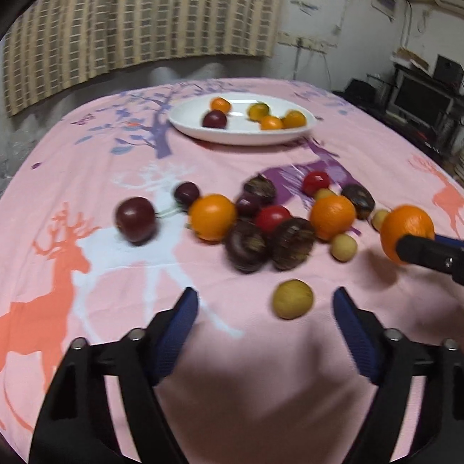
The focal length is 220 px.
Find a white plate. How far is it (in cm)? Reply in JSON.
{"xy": [187, 115], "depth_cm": 34.0}
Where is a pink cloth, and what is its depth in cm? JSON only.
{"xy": [258, 387], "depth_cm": 11.0}
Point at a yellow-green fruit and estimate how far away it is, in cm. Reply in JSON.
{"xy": [294, 298], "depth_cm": 13.5}
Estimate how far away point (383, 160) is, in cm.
34.2
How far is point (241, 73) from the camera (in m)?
0.945
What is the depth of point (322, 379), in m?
0.116
